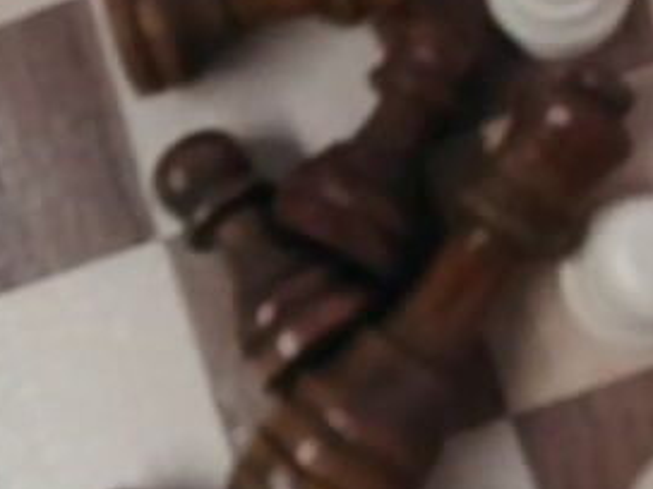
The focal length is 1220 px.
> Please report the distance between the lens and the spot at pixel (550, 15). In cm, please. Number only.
12.1
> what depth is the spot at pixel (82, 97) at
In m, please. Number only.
0.140
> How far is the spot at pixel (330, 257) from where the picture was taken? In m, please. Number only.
0.122
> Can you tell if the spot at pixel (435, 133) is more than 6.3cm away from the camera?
Yes
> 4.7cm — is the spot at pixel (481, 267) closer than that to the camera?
No
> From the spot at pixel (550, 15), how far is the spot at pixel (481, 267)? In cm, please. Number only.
2.7
